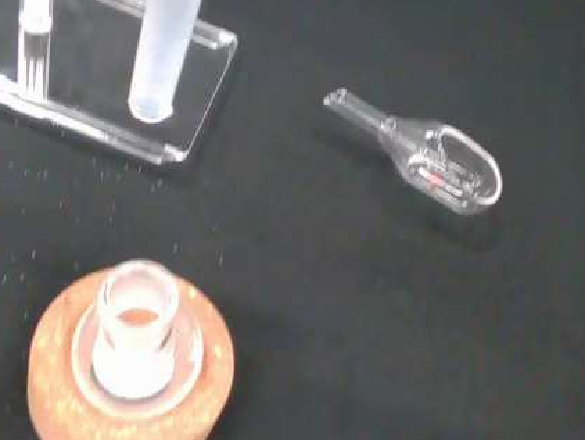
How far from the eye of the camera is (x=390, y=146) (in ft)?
1.511

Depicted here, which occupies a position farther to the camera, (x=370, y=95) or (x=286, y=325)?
(x=370, y=95)

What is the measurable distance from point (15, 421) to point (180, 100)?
7.35 inches

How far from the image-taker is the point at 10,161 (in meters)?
0.397

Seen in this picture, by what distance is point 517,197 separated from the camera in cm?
48.1

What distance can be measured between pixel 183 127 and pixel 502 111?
0.202 m

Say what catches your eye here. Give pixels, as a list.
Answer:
- small glass scoop [437,156]

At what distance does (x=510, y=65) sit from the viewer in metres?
0.543

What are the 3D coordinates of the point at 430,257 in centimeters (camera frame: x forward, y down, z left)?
(43.9, 1.9, -7.1)

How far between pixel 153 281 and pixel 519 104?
29.4 cm

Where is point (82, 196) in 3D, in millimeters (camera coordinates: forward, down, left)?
(398, -11, 99)

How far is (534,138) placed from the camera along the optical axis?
0.512 m

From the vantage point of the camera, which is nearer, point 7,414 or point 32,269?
point 7,414

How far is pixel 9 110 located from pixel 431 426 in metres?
0.251

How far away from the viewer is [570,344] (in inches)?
17.19

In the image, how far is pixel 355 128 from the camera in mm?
473

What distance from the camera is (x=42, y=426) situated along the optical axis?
32.4cm

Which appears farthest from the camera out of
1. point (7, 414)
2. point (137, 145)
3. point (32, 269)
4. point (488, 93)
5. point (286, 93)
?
point (488, 93)
